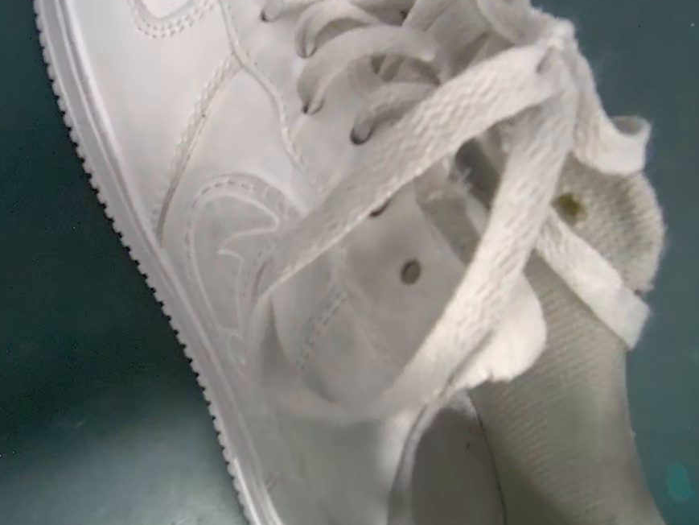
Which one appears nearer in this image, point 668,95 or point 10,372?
point 10,372

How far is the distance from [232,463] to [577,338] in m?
0.101

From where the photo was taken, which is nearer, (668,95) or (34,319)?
(34,319)

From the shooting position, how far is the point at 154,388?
15.9 cm

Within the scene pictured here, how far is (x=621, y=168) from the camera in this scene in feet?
0.379

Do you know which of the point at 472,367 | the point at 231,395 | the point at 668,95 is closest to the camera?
the point at 472,367

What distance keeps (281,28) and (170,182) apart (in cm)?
5.3

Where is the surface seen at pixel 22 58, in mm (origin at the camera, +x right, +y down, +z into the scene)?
(-97, -56, 150)

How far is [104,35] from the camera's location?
143 millimetres

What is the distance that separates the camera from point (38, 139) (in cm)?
15.0

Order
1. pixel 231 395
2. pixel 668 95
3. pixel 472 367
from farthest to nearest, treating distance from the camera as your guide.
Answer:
1. pixel 668 95
2. pixel 231 395
3. pixel 472 367

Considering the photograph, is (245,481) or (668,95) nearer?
(245,481)

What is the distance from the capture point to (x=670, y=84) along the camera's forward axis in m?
0.294

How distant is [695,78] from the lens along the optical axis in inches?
12.00

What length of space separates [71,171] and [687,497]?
293 millimetres

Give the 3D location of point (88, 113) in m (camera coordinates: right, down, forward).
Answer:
(-0.073, -0.039, 0.142)

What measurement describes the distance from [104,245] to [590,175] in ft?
0.426

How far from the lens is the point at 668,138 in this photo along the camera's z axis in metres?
0.289

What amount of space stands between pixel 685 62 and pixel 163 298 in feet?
0.956

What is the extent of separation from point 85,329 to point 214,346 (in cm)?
4.3

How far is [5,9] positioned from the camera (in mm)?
148

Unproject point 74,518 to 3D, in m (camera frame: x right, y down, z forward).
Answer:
(-0.079, 0.069, 0.145)

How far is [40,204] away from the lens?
0.149 meters
